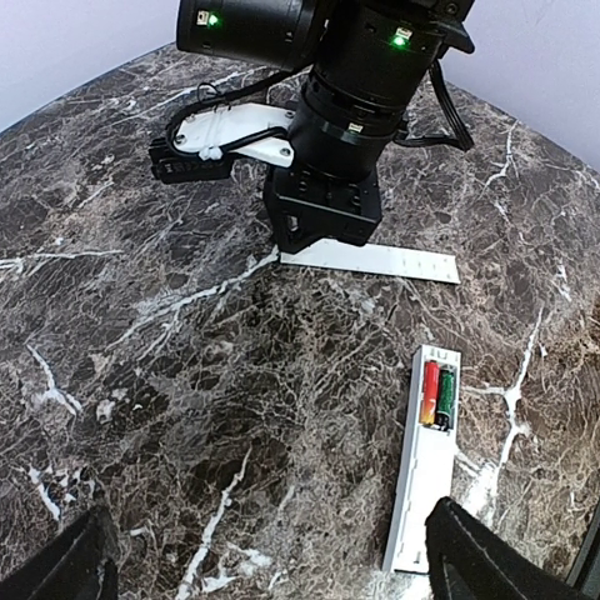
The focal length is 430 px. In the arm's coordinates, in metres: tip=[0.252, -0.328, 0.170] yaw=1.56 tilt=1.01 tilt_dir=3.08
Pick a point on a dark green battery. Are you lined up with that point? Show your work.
Dark green battery: at (444, 418)
Where the gripper would land if lowered straight down: (252, 545)
Offset right in the image: about 0.120 m
Offset up in the image: about 0.069 m
Image right, in the arm's axes = (cos(yaw), sin(yaw)) = (cos(1.56), sin(1.56)) = (0.011, 1.000)
Image up, in the arm's axes = (-sin(yaw), cos(yaw)) = (-1.000, 0.011)
Move = offset right * image right + offset up * image up = 0.120 * (0.011, 1.000) + 0.069 * (-1.000, 0.011) = (-0.068, 0.121) m
Goal = tip + move = (0.252, -0.328) + (-0.068, 0.121) = (0.184, -0.207) m
Length of the move = sqrt((-0.068)^2 + 0.121^2) = 0.139 m
Lined up (within 0.02 m)? 0.139 >= 0.02, so no
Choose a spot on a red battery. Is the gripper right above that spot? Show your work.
Red battery: at (430, 369)
Where the gripper would land if lowered straight down: (252, 545)
Offset right in the image: about 0.116 m
Offset up in the image: about 0.103 m
Image right, in the arm's axes = (cos(yaw), sin(yaw)) = (cos(1.56), sin(1.56)) = (0.011, 1.000)
Image up, in the arm's axes = (-sin(yaw), cos(yaw)) = (-1.000, 0.011)
Move = offset right * image right + offset up * image up = 0.116 * (0.011, 1.000) + 0.103 * (-1.000, 0.011) = (-0.102, 0.117) m
Goal = tip + move = (0.252, -0.328) + (-0.102, 0.117) = (0.150, -0.211) m
Length of the move = sqrt((-0.102)^2 + 0.117^2) = 0.155 m
Lined up (within 0.02 m)? 0.155 >= 0.02, so no
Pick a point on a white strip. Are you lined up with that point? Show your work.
White strip: at (375, 259)
Where the gripper would land if lowered straight down: (252, 545)
Offset right in the image: about 0.099 m
Offset up in the image: about 0.209 m
Image right, in the arm's axes = (cos(yaw), sin(yaw)) = (cos(1.56), sin(1.56)) = (0.011, 1.000)
Image up, in the arm's axes = (-sin(yaw), cos(yaw)) = (-1.000, 0.011)
Move = offset right * image right + offset up * image up = 0.099 * (0.011, 1.000) + 0.209 * (-1.000, 0.011) = (-0.208, 0.101) m
Goal = tip + move = (0.252, -0.328) + (-0.208, 0.101) = (0.044, -0.227) m
Length of the move = sqrt((-0.208)^2 + 0.101^2) = 0.231 m
Lined up (within 0.02 m)? 0.231 >= 0.02, so no
